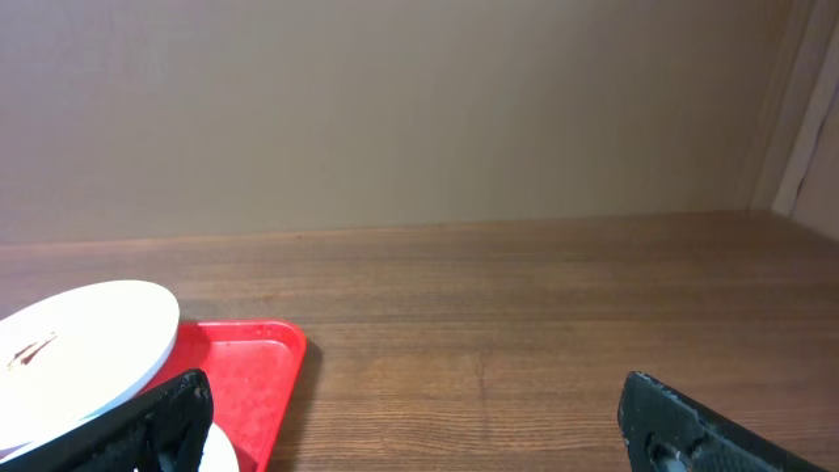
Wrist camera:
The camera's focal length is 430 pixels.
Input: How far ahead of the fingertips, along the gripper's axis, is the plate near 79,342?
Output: Looks like 9.4 in.
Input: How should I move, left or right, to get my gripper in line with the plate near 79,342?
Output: From what I can see, left.
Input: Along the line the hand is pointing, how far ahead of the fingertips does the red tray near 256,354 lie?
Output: Roughly 9.0 in ahead of the tips.
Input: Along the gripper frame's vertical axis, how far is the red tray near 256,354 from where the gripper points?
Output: It's 7.3 in down in the gripper's frame.
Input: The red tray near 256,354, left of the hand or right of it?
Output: Left, I think.
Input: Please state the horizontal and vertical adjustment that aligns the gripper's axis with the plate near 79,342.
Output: It's 12.4 in left and 7.2 in down.
